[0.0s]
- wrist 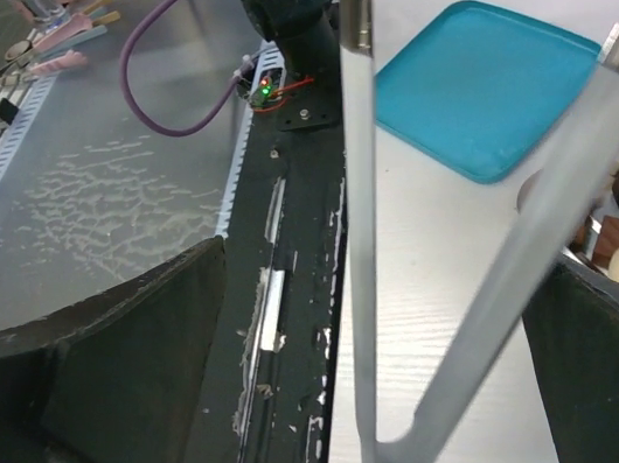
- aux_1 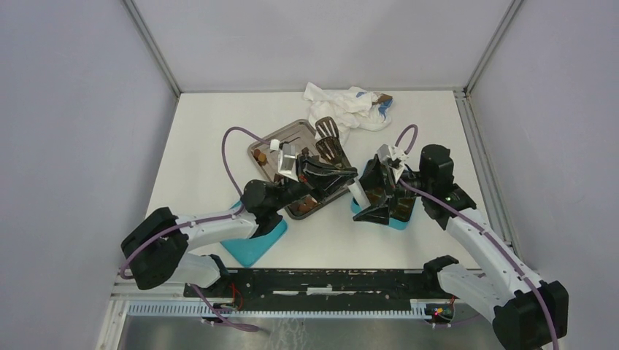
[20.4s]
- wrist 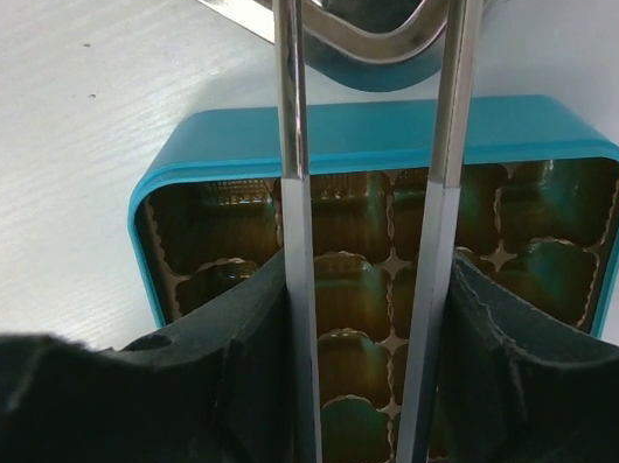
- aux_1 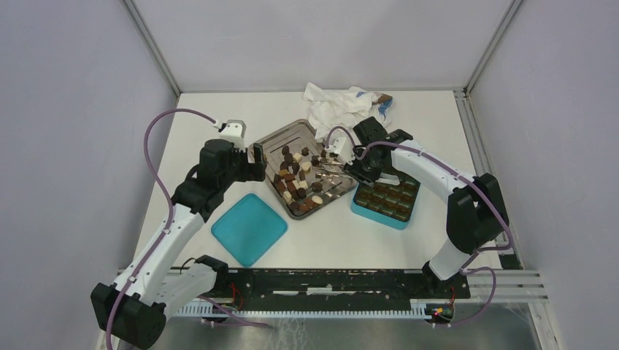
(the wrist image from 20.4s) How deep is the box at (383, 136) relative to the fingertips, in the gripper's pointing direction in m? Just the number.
0.049

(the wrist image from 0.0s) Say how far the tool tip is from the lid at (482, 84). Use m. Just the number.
0.379

